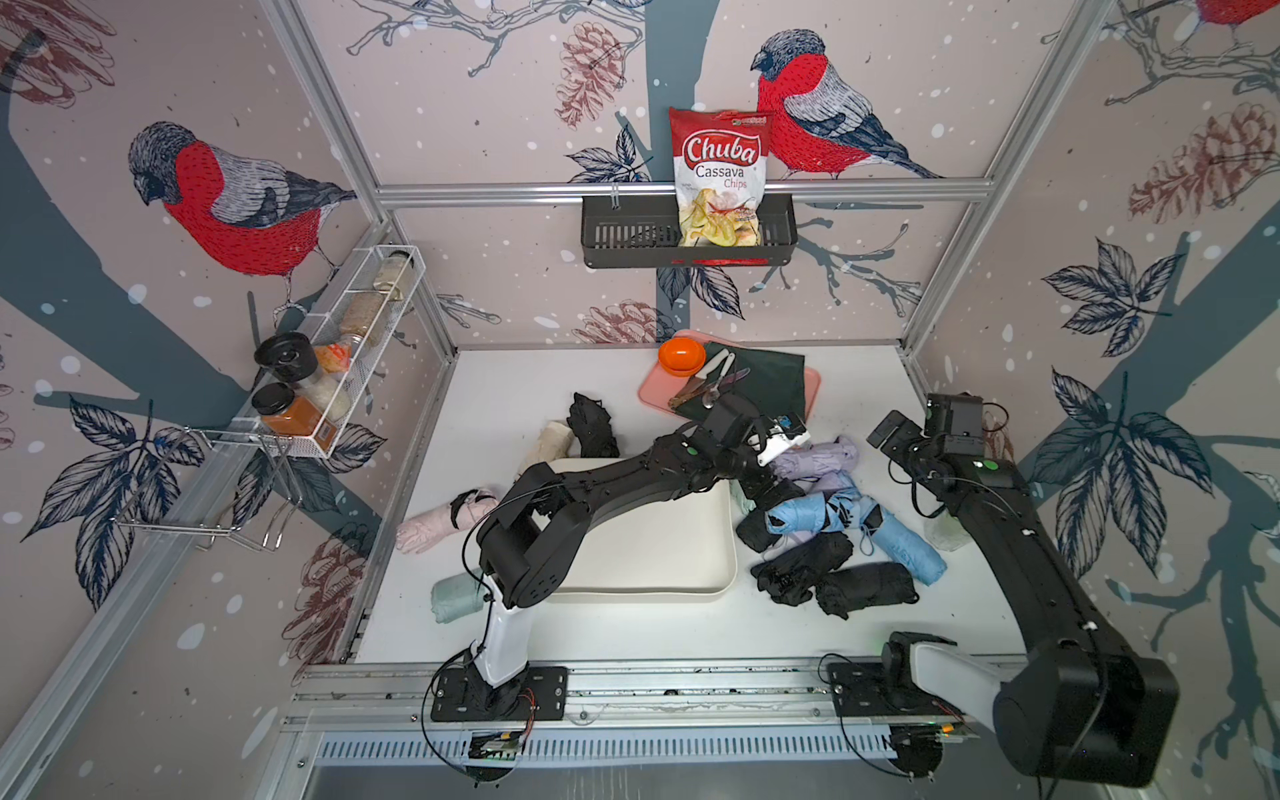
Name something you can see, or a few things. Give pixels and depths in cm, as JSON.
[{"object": "white wire spice rack", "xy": [302, 402], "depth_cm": 63.2}, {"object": "gold handled knife", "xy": [699, 379], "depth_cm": 115.6}, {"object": "orange plastic bowl", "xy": [678, 356], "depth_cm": 115.2}, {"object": "Chuba cassava chips bag", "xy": [719, 156], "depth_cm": 82.7}, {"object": "orange spice jar", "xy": [281, 410], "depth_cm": 60.1}, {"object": "black lid spice jar", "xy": [291, 356], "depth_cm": 62.9}]
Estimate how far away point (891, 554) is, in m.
0.86
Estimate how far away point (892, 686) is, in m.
0.68
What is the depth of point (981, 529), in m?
0.53
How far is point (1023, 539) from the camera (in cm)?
49.1
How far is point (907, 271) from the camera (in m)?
1.15
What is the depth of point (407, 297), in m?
0.89
